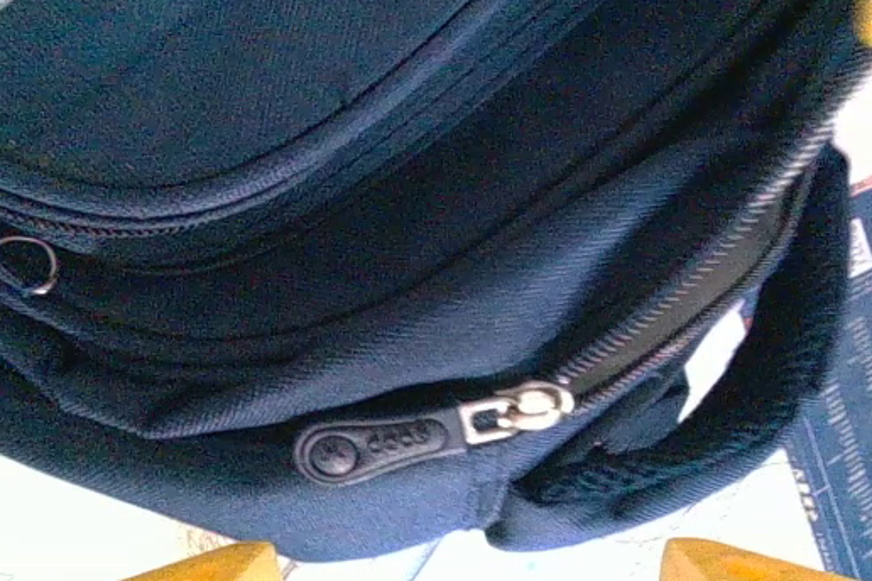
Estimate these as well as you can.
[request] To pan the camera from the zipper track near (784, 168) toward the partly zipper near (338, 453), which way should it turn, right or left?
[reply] left
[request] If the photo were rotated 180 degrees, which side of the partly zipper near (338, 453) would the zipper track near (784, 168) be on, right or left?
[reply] left
